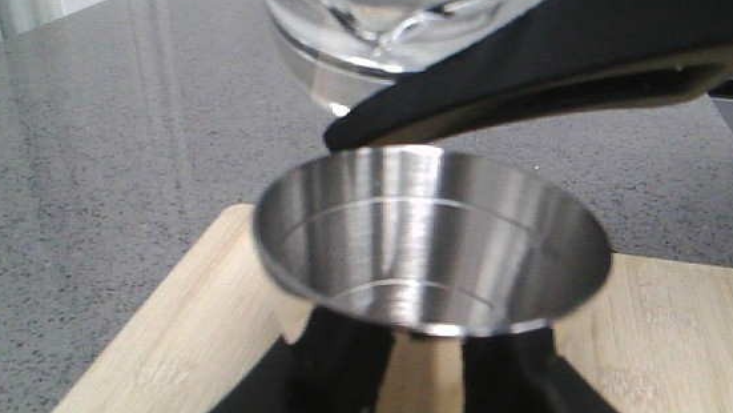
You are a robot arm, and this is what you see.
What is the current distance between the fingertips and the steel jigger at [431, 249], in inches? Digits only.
0.8
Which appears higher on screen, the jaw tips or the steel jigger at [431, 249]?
the steel jigger at [431, 249]
